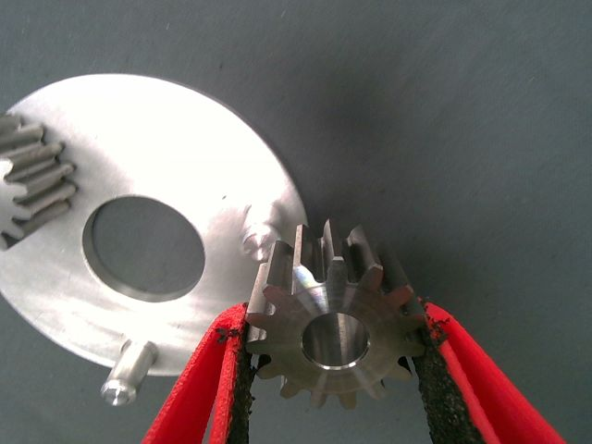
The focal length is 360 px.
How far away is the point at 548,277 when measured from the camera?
0.161 m

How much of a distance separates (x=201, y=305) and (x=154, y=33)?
107 millimetres

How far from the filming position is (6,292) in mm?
152

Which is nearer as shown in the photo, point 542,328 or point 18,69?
point 18,69

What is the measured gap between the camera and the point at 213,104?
122mm

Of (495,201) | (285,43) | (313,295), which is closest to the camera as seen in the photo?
(313,295)

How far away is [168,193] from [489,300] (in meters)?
0.150

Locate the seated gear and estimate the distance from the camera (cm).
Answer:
(33, 180), 11.1 cm

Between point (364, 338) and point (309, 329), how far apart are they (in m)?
0.013

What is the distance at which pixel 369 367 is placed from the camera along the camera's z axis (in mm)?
82

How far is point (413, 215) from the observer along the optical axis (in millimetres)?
148

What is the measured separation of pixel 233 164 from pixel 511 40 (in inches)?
4.17

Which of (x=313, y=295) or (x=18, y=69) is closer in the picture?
(x=313, y=295)

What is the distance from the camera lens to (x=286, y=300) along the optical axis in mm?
76

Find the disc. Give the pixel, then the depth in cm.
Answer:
(167, 139), 12.6 cm

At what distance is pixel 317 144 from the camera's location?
135 mm

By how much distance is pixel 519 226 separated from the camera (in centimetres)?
15.0

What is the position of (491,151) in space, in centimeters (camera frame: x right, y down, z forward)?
(7.5, -3.0, 13.7)

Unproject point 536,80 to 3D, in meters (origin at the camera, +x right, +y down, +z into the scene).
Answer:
(0.086, -0.053, 0.127)
